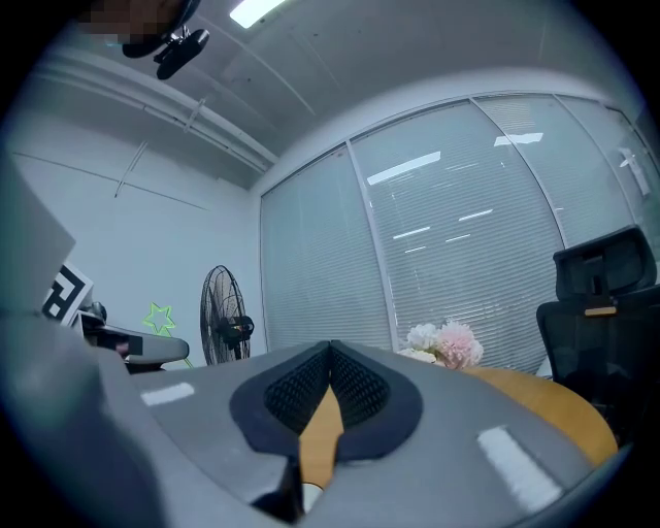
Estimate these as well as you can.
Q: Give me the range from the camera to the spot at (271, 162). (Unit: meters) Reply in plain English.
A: The spot at (271, 162) appears at a camera distance of 1.635 meters.
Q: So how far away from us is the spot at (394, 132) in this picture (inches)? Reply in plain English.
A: Seen from the camera, the spot at (394, 132) lies at a depth of 36.8 inches.
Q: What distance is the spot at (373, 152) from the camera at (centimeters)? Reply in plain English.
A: Looking through the camera, the spot at (373, 152) is about 100.5 centimeters away.
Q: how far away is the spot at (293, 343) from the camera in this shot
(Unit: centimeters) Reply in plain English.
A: In camera coordinates, the spot at (293, 343) has a depth of 113.5 centimeters.
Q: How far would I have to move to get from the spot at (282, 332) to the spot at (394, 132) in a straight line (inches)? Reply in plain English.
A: The estimated distance from the spot at (394, 132) to the spot at (282, 332) is 72.2 inches.
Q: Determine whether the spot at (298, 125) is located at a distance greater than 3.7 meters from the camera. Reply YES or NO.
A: NO.
